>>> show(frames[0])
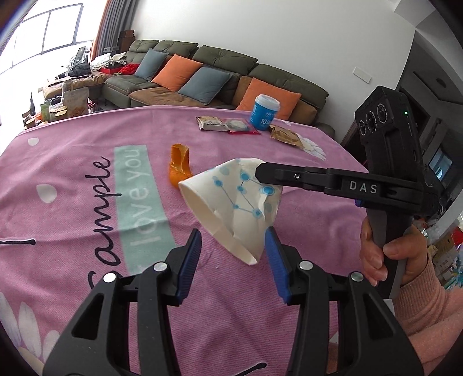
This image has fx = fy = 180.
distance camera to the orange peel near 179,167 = 19 cm
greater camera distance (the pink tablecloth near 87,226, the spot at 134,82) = the spot at 134,82
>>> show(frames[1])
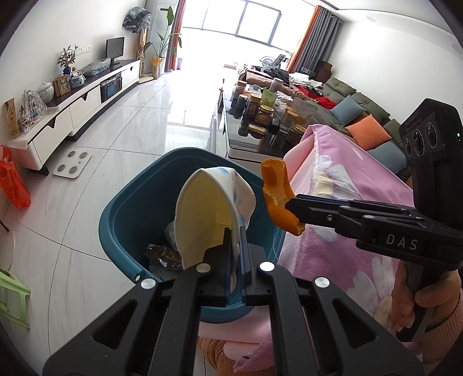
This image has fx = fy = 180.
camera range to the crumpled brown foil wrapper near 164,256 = 24 cm
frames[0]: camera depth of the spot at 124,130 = 24 cm
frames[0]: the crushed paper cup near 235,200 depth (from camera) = 14 cm
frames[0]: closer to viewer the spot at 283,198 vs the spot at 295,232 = the spot at 295,232
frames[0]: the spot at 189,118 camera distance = 32 cm
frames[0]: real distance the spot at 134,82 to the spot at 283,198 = 192 cm
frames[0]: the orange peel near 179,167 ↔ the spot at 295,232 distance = 15 cm
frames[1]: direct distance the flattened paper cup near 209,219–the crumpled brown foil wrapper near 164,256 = 17 cm
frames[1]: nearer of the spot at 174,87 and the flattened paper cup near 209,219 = the flattened paper cup near 209,219
